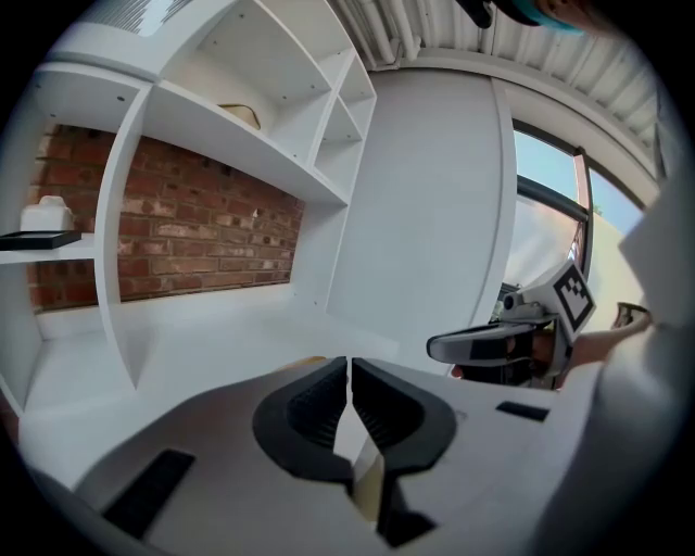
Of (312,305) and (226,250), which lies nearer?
(226,250)

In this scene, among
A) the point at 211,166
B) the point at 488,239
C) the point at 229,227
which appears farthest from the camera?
the point at 488,239

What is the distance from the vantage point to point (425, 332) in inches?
34.80

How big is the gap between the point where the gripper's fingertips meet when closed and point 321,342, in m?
0.46

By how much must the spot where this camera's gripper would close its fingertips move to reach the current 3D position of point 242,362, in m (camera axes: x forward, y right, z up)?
(0.228, -0.262, -0.154)

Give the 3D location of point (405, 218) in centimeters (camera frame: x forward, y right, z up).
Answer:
(89.8, 34.7, 34.6)

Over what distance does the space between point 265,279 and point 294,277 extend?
15.2 cm

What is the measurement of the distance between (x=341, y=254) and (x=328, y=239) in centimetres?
35.2

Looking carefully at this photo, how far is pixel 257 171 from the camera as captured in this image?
1.442 feet

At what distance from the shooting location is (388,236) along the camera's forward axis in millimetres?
946

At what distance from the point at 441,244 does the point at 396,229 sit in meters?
0.27

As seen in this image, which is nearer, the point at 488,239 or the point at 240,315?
the point at 240,315

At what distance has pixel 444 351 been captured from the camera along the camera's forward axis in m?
0.15

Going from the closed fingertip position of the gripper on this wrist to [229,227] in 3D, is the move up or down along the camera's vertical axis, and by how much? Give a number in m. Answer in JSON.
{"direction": "up", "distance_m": 0.249}

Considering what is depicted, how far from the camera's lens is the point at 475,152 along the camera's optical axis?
2.259 feet

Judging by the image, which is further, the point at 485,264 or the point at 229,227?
the point at 485,264

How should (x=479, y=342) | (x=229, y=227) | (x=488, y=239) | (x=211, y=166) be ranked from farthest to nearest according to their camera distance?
(x=488, y=239) > (x=229, y=227) > (x=211, y=166) > (x=479, y=342)

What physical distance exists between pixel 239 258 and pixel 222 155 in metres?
0.41

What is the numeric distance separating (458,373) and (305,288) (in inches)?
28.50

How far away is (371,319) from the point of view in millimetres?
1014

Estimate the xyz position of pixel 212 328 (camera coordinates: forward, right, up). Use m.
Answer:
(0.408, -0.409, -0.155)

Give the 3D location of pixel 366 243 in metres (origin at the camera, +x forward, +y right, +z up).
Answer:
(1.004, 0.126, 0.213)

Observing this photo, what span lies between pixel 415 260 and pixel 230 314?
36.53 inches

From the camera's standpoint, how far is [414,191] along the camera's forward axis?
86.2cm

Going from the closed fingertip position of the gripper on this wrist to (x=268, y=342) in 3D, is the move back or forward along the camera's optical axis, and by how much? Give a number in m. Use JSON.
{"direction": "forward", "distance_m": 0.336}

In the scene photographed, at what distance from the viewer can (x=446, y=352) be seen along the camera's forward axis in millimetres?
147

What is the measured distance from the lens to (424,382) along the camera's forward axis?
6.8cm
